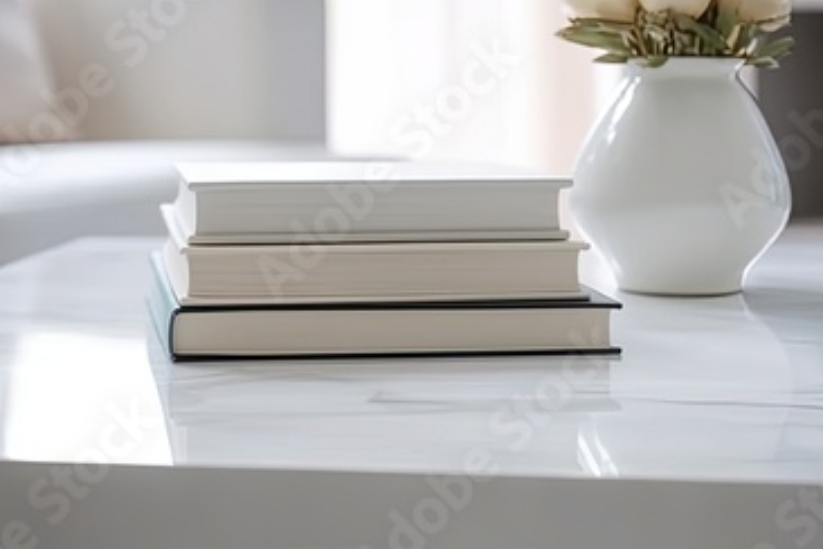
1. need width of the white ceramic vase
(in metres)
0.15 meters
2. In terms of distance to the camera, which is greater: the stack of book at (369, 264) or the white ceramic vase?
the white ceramic vase
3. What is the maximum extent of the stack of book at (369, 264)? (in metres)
0.29 meters
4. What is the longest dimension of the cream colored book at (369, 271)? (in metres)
0.25 meters
